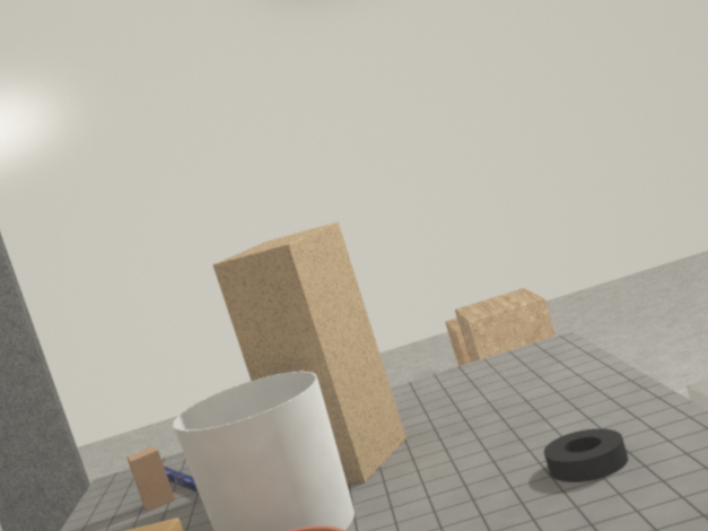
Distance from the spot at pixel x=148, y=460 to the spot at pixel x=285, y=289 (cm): 28.7
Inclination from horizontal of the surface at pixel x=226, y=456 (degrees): 88
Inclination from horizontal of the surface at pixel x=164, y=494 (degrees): 90
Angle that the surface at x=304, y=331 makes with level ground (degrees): 90
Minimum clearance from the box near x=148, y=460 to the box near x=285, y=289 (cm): 15.7
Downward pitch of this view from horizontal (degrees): 7
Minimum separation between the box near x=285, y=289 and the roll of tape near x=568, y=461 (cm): 19.1
